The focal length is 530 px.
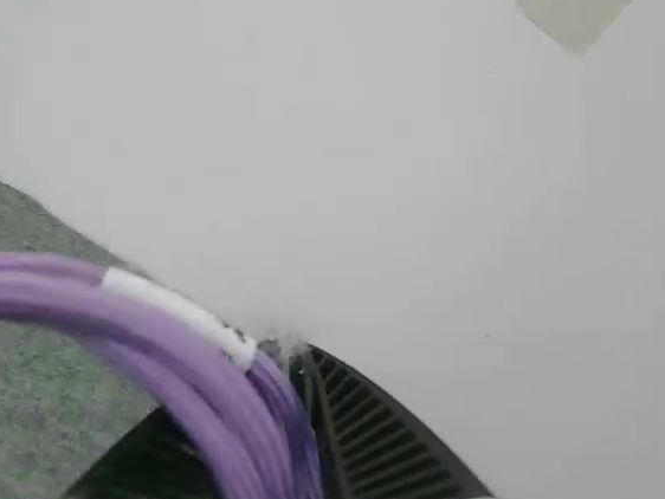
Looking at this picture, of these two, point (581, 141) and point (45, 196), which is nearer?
point (581, 141)

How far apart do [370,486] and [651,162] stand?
376 mm

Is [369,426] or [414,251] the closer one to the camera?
[369,426]

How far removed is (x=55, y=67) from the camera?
0.434m

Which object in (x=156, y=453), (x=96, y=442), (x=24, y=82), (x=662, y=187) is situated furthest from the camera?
(x=24, y=82)

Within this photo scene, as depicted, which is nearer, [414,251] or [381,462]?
[381,462]

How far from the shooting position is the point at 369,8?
1.224 ft

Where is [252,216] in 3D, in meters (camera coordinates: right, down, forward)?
(-0.067, -0.027, 0.449)

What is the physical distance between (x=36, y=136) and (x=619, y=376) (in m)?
0.532

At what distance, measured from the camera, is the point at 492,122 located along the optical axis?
38.7 cm

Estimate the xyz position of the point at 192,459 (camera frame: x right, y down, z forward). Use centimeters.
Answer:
(-2.4, 3.6, 9.2)

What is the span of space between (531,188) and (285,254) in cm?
20.3

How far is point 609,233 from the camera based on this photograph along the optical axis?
40.2cm

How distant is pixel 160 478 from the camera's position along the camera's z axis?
0.281 ft

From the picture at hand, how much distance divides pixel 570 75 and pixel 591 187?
0.269 feet

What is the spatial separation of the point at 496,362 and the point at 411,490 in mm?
393

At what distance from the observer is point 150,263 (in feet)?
1.588

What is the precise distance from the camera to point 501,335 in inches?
17.56

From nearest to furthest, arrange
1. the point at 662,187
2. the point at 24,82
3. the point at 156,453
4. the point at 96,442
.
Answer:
1. the point at 156,453
2. the point at 96,442
3. the point at 662,187
4. the point at 24,82

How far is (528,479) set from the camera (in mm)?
486

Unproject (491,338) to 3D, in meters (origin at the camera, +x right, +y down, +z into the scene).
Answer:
(0.133, 0.075, 0.449)

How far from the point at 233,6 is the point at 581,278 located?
0.333 meters

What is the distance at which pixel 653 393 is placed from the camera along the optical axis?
0.442m
